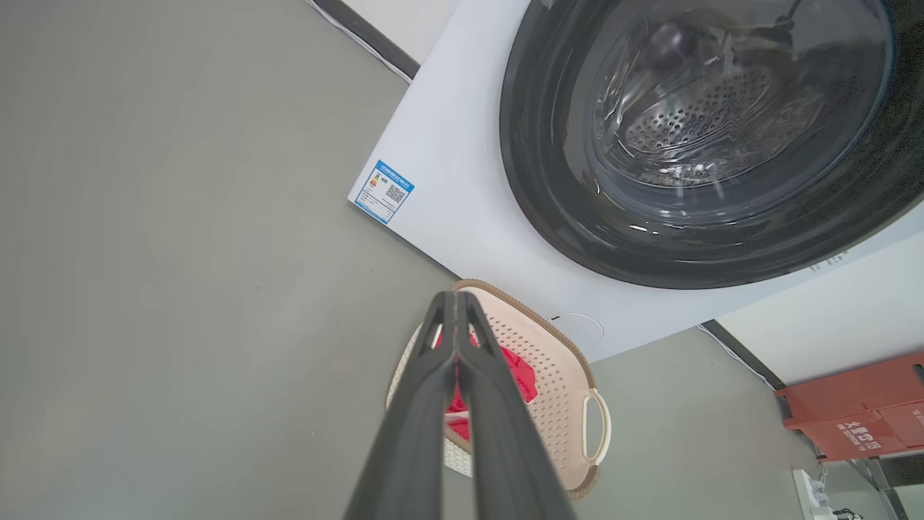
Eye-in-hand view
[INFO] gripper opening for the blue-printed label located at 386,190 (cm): 7.0
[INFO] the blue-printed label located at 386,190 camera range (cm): 60.2
